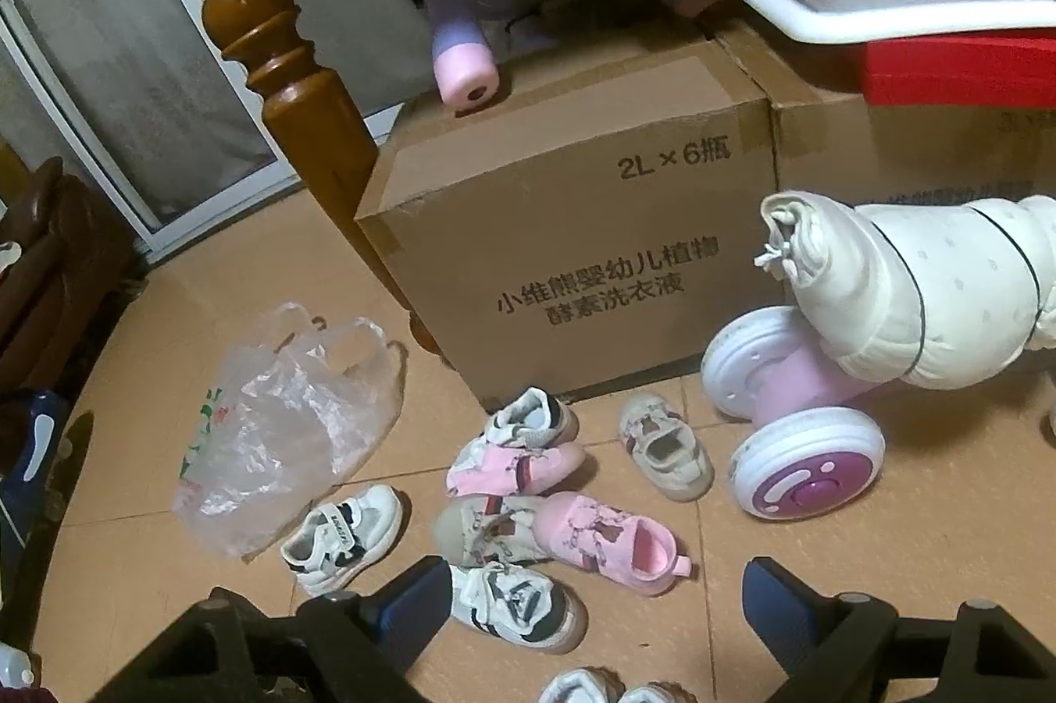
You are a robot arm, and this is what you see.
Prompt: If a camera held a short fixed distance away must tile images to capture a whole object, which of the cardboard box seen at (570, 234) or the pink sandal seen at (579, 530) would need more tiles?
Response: the cardboard box

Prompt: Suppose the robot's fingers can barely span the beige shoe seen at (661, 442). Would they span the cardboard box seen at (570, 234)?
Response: no

